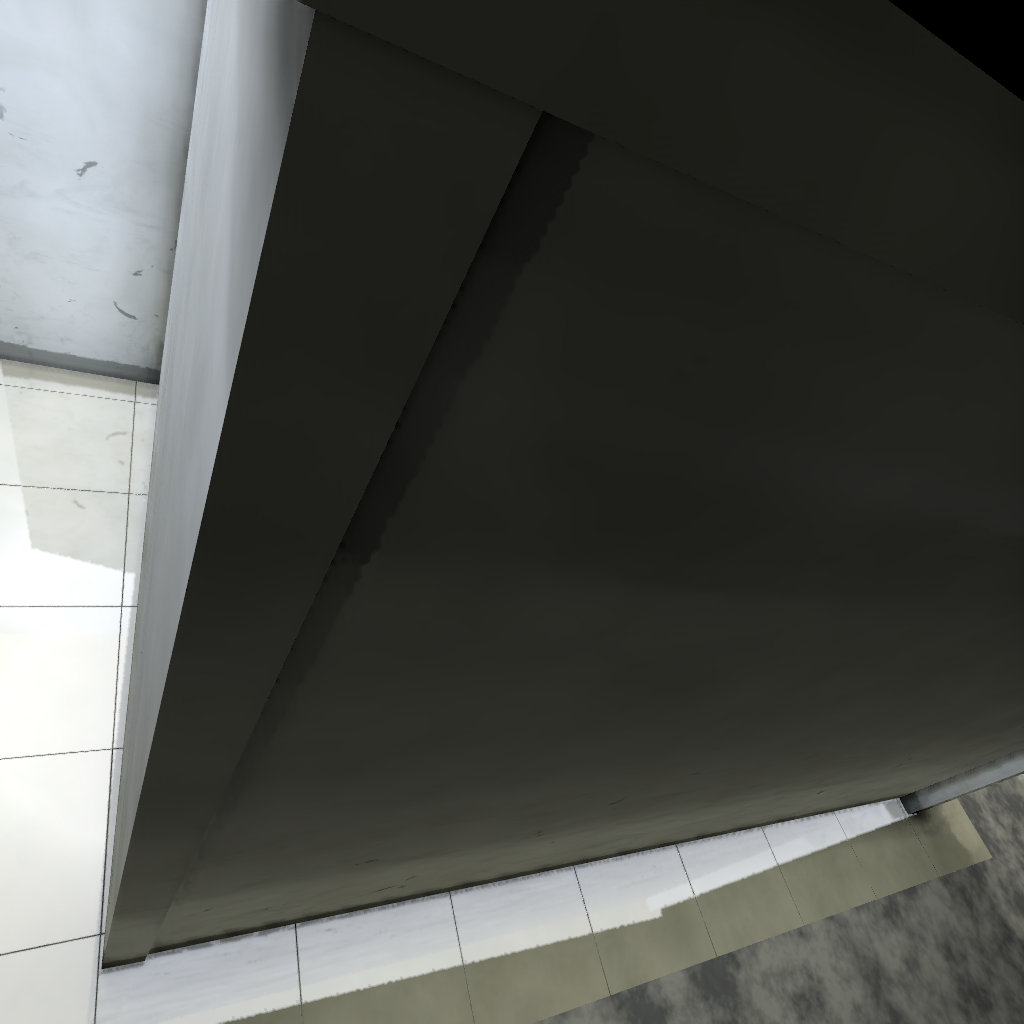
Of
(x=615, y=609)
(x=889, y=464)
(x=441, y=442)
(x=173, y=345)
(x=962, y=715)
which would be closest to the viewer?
(x=441, y=442)

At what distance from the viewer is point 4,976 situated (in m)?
2.033

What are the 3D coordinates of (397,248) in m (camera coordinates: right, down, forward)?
(-0.068, -0.158, 0.411)

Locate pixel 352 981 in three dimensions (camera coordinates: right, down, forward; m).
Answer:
(-0.559, 1.645, 2.405)

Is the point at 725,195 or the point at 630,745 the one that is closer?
the point at 725,195

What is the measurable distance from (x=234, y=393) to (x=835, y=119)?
39.4cm

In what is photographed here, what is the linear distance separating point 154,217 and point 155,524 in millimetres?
1912

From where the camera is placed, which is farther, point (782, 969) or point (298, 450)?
point (782, 969)

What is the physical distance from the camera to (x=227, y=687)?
814 mm

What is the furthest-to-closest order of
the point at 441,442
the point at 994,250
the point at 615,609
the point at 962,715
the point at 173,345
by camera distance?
the point at 962,715, the point at 173,345, the point at 615,609, the point at 441,442, the point at 994,250

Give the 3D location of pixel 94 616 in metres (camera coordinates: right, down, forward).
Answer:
(-1.687, 0.422, 2.774)

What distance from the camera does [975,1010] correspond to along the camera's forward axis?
137.79 inches

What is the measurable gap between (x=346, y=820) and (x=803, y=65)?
1.537m

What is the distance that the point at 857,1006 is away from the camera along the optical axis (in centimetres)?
321.7

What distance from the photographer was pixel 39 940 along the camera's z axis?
2114 millimetres

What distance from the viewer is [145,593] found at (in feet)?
6.227

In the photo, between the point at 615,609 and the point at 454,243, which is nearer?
the point at 454,243

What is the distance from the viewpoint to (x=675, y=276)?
1.639ft

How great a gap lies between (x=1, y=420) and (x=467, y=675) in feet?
10.367

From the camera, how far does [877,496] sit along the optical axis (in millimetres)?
863

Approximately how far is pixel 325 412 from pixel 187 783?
0.800 metres

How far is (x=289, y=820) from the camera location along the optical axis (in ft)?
4.524

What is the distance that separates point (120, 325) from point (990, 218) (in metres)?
3.695
